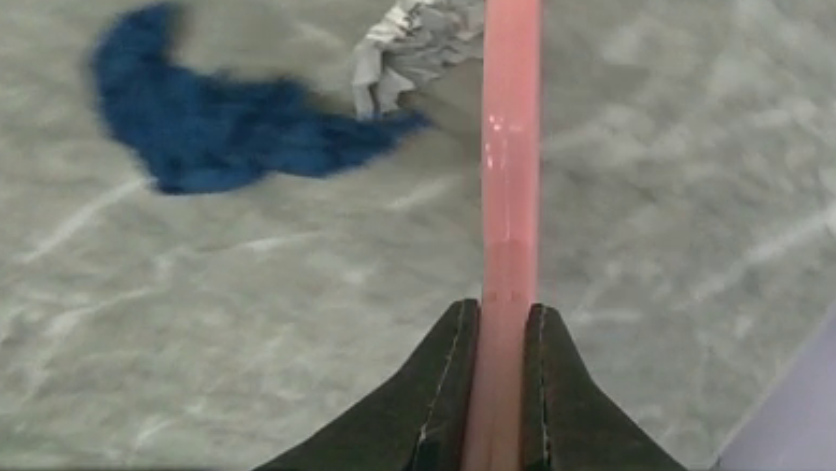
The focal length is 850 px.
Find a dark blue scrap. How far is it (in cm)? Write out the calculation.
Pixel: (209, 134)
Endpoints: (93, 63), (333, 173)
Apparent span = sqrt((333 - 93)^2 + (173 - 63)^2) = 264 px
Physical span: about 6.7 cm
Distance = focal length * physical span / apparent span = 850 * 6.7 / 264 = 21.6 cm
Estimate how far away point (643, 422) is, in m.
0.348
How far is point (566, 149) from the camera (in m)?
0.278
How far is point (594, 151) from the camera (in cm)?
28.2
